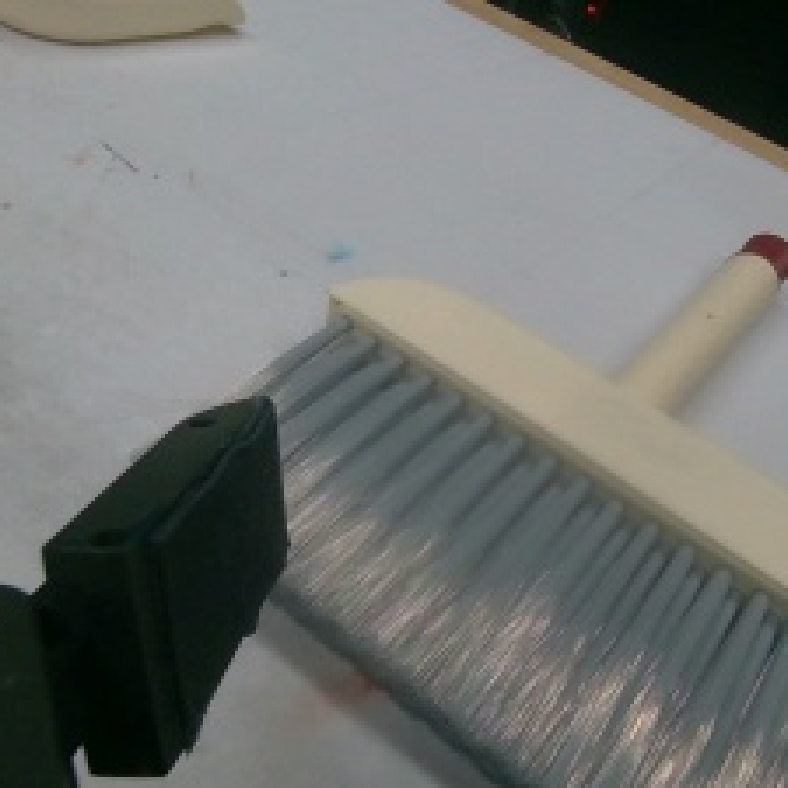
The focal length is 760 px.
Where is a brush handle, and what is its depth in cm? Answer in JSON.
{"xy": [684, 351], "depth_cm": 23.4}
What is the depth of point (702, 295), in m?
0.259
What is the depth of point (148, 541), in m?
0.067
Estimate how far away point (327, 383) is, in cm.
19.3
